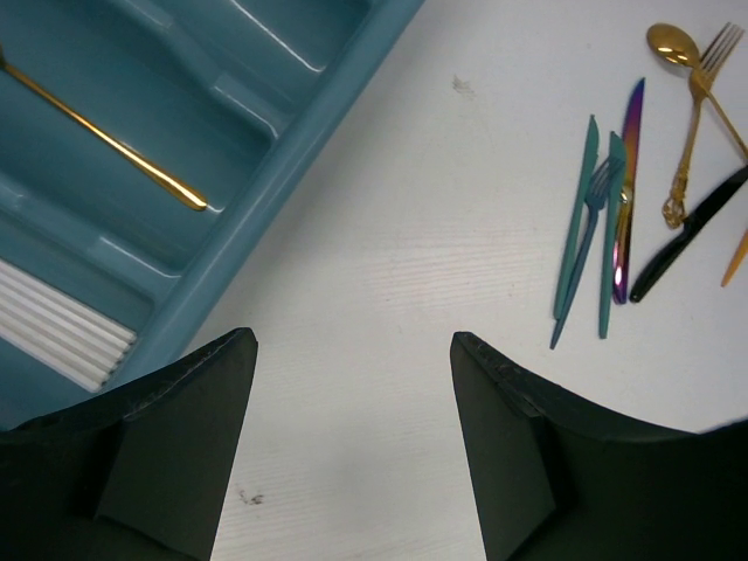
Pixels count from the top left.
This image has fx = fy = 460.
### Reading the picture as a north-up map, is the teal knife seen at column 593, row 137 further south than the iridescent knife seen at column 622, row 250? Answer in JSON.
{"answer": "no"}

### Camera's-eye view: which sideways move, right or left, would risk hitting the iridescent knife seen at column 622, row 250? Answer in JSON.
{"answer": "right"}

### To get the teal knife seen at column 593, row 137 out of the picture by the longest sideways route, do I slide it left or right? Answer in JSON.
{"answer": "left"}

